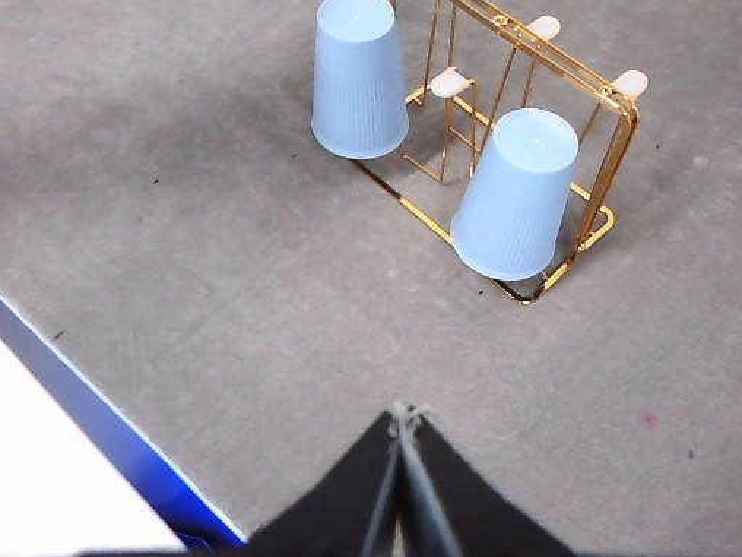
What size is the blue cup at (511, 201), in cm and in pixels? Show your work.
True span ≈ 12.3 cm
Edges: (493, 276), (534, 109)
Span in pixels = √((534 − 493)² + (276 − 109)²) = 172 px
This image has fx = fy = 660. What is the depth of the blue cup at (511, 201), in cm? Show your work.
Distance = focal length × true span ÷ span in pixels = 660 × 12.3 ÷ 172 = 47.2 cm
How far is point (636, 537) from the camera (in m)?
0.448
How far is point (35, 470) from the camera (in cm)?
45.3
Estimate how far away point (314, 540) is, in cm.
8.1
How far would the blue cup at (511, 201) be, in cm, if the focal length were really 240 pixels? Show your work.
Distance = focal length × true span ÷ span in pixels = 240 × 12.3 ÷ 172 = 17.2 cm
